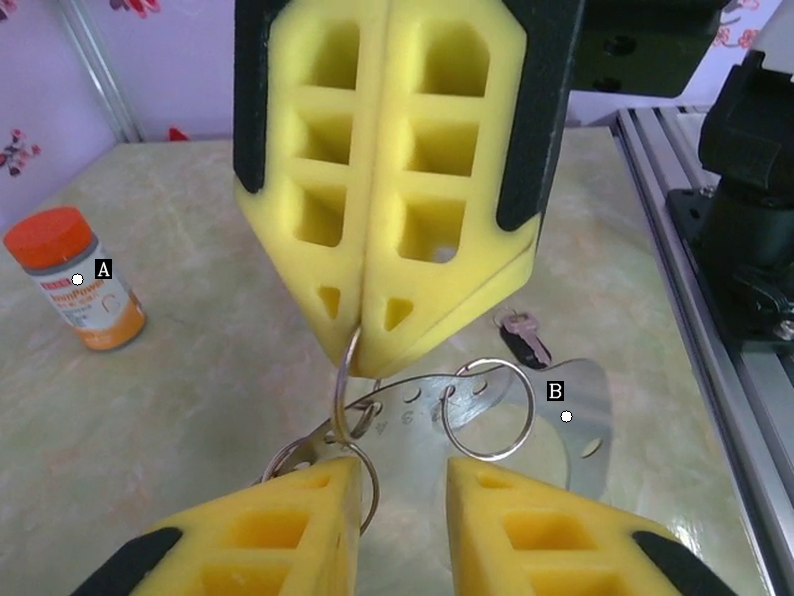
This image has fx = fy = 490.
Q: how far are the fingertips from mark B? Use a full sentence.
Measured at the fingertips, my distance to mark B is 241 millimetres.
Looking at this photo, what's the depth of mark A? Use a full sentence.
The depth at mark A is 351 millimetres.
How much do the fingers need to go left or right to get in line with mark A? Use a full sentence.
Compared with the fingertips, mark A sits off to the side by 238 millimetres left.
